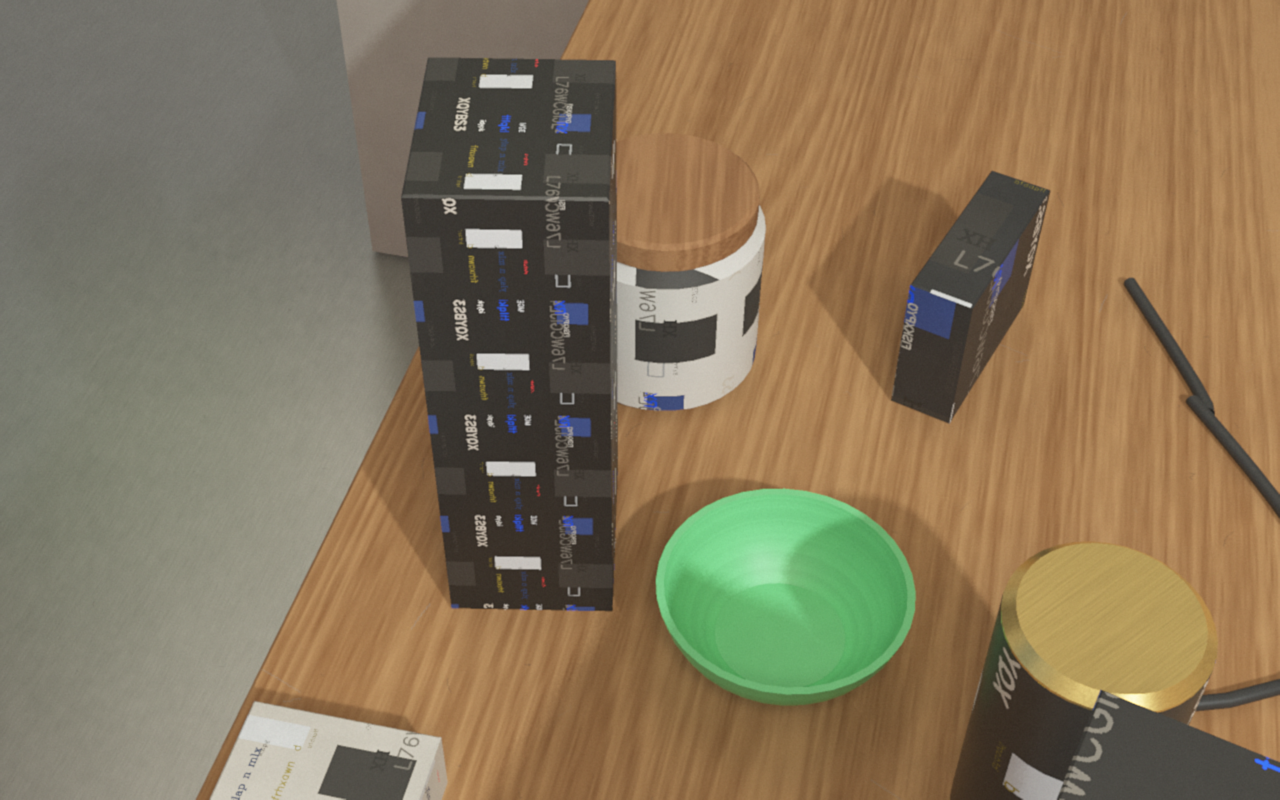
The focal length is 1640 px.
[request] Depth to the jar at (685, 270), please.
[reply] Roughly 678 mm from the viewpoint.
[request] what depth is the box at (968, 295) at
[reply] That's 686 mm.
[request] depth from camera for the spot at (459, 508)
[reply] That's 614 mm.
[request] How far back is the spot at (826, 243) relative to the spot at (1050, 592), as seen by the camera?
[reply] Something like 306 mm.
